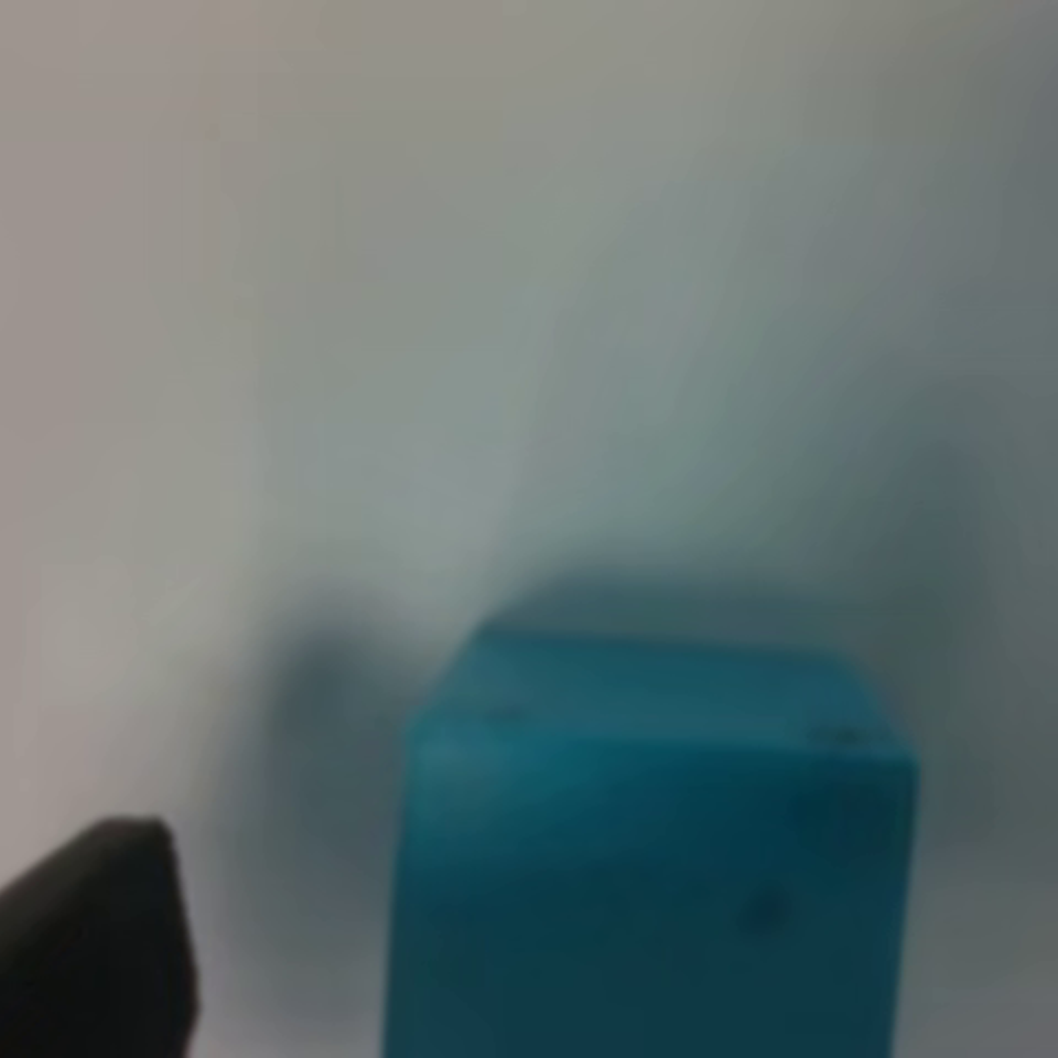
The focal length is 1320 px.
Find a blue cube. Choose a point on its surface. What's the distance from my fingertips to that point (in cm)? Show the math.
Where the fingertips would meet: at (690, 878), depth ≈ 12.0 cm
Blue cube: at (655, 862), depth ≈ 10.8 cm
Forward = object depth − fingertip depth = 10.8 − 12.0 = -1.2 cm
Right of the fingertips ≈ -0.3 cm
Down from the fingertips ≈ -0.4 cm
Distance = √(forward² + right² + down²) = √((-1.2)² + (-0.3)² + (-0.4)²) = 1.3 cm
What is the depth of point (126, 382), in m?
0.132
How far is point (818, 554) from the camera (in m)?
0.137
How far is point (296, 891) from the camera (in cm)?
13.9
